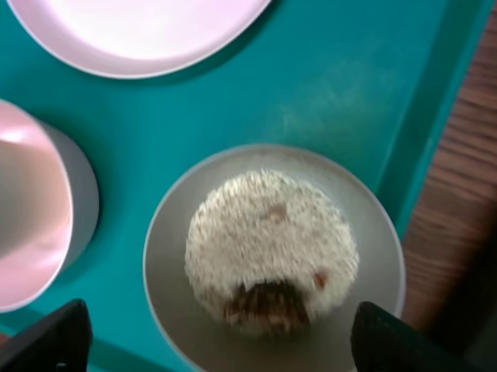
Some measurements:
In the camera image, which side of the hand is the teal tray located at (334, 82) on: right or left?
[a] left
[b] right

b

Gripper fingertips to the white plate located at (128, 39), straight line: more than 30 cm?
[a] No
[b] Yes

a

Please say whether the white plate located at (128, 39) appears left or right of the grey bowl located at (307, 360) in the photo.
[a] right
[b] left

b

Direction in the image for moving the grey bowl located at (307, 360) to the teal tray located at (334, 82)? Choose up or down.
[a] up
[b] down

a

Would a 2.4 cm advance along the gripper axis move the fingertips beyond the level of the grey bowl located at (307, 360)?
[a] No
[b] Yes

a

Is 7 cm forward too short, in the sense that the gripper's fingertips would stop short of the teal tray located at (334, 82)?
[a] Yes
[b] No

a

